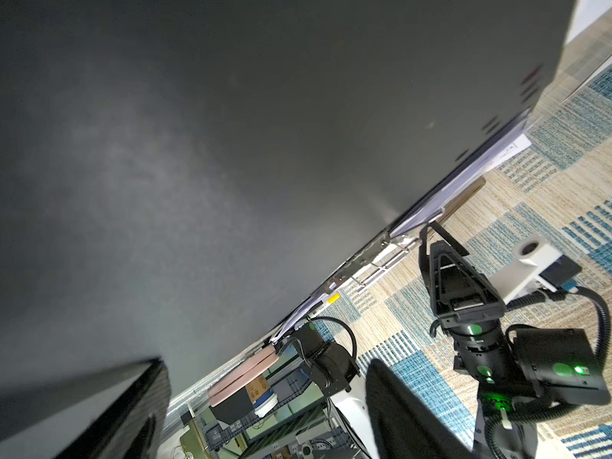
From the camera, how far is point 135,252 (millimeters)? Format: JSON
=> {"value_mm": 41}
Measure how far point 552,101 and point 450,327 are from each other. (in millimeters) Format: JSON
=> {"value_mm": 585}
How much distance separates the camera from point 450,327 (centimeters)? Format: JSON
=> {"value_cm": 37.8}
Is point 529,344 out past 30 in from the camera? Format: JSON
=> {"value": false}
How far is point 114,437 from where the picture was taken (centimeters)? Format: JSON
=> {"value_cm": 5.7}
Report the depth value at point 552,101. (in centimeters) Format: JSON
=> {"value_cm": 64.4}
